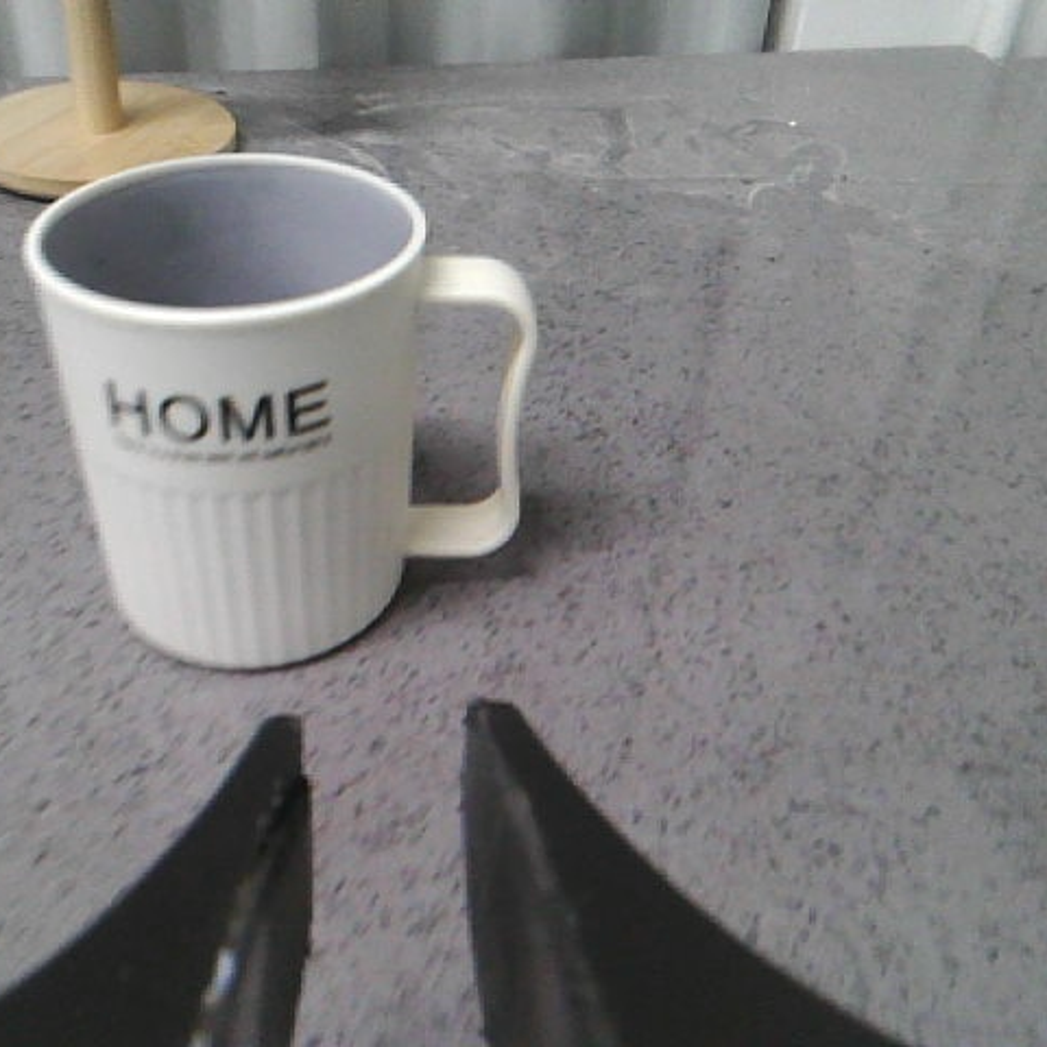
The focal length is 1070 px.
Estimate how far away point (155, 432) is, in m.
0.213
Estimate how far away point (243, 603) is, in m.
0.243
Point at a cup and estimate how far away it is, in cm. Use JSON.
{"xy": [184, 408], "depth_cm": 20.8}
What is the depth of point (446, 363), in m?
0.369
